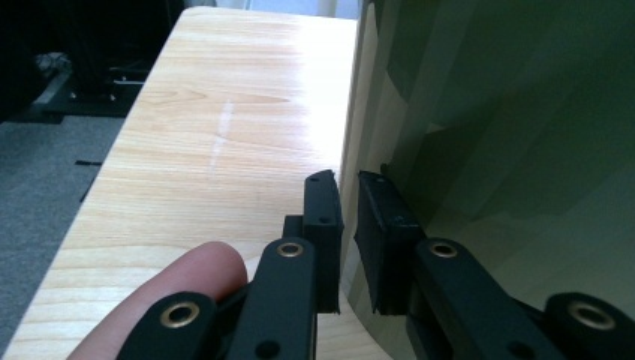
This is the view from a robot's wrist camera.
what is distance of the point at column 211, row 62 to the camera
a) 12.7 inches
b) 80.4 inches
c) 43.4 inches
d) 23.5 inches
a)

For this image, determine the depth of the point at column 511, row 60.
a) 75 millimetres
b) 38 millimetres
a)

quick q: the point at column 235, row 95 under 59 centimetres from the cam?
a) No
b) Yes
b)

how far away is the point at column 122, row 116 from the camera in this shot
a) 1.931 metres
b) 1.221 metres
b)

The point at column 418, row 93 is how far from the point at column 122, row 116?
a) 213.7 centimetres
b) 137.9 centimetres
b)

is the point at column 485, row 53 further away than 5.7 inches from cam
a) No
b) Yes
a)

